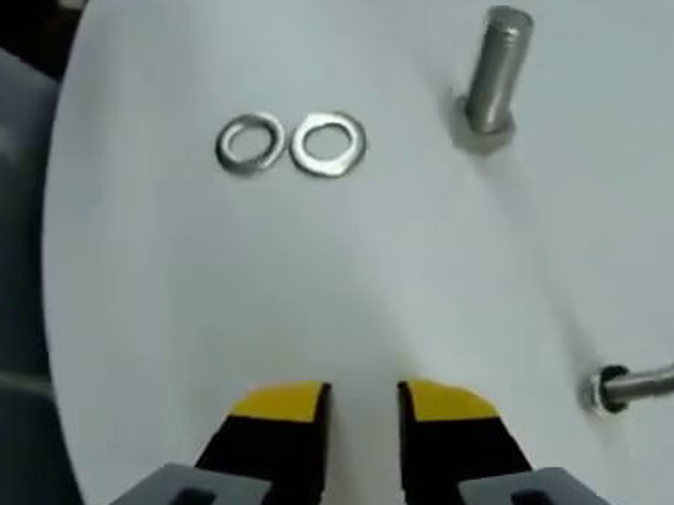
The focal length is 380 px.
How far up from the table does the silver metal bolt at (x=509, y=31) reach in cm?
6.8 cm
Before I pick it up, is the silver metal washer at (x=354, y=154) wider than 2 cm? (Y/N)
Y
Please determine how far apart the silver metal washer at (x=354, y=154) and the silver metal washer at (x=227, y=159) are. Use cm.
6.1 cm
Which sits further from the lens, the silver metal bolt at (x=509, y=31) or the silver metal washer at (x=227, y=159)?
the silver metal washer
